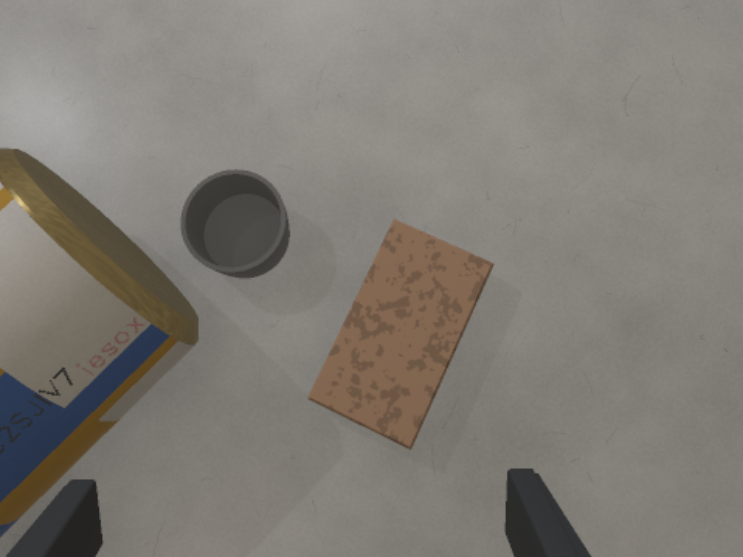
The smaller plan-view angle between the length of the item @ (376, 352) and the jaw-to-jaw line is 63 deg.
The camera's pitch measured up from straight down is 10 deg.
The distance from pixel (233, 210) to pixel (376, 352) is 7 centimetres.
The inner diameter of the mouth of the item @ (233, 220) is 3 centimetres.
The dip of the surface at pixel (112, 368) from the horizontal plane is 62 deg.
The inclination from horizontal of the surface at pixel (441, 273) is 0 deg.
